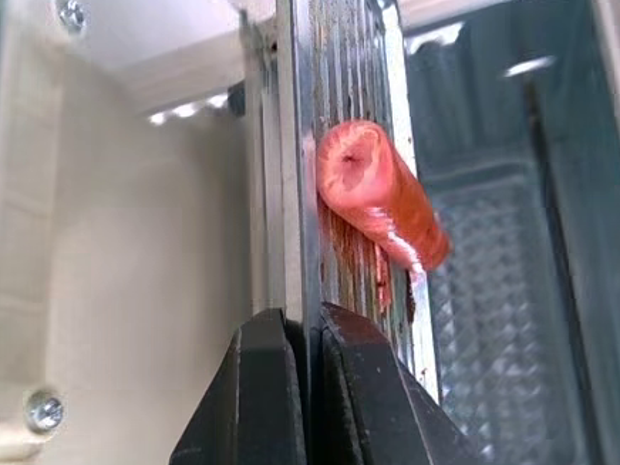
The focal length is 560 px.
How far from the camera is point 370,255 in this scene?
152 millimetres

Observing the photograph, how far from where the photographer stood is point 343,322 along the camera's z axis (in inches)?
3.41

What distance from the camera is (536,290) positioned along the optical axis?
39.6 cm

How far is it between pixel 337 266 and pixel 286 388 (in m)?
0.057

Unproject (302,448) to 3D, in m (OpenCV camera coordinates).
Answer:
(-0.001, 0.024, 0.061)

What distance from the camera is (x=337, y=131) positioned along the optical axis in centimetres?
11.0

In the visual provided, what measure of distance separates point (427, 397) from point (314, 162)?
0.052 metres

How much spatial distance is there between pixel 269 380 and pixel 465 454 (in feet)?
0.081

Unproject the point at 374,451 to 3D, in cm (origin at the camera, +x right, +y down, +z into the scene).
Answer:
(0.7, 2.4, 6.0)

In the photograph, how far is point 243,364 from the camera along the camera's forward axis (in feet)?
0.235

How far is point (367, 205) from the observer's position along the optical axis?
11.0 cm

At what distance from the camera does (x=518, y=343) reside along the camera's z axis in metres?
0.393

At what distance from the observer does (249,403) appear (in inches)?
2.59

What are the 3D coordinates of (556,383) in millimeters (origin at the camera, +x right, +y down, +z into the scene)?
(161, 99, 372)

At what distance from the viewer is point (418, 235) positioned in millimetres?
153
